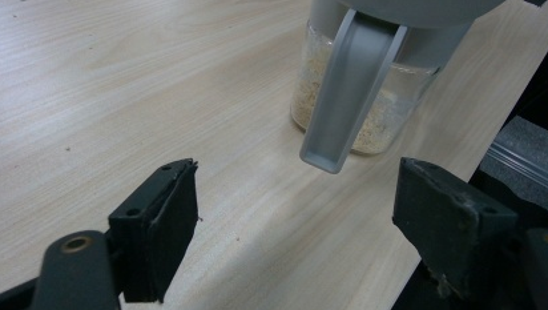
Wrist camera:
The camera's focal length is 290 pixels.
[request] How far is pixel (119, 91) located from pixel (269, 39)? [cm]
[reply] The distance is about 13.5 centimetres.
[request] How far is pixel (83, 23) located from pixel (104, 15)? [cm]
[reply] The distance is about 2.0 centimetres.
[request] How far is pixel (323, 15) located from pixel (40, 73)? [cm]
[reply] The distance is about 19.7 centimetres.
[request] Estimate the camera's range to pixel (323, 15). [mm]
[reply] That's 135 millimetres.
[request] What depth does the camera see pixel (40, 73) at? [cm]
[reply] Depth: 20.0 centimetres.
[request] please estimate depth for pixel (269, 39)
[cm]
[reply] It's roughly 26.2 centimetres from the lens.
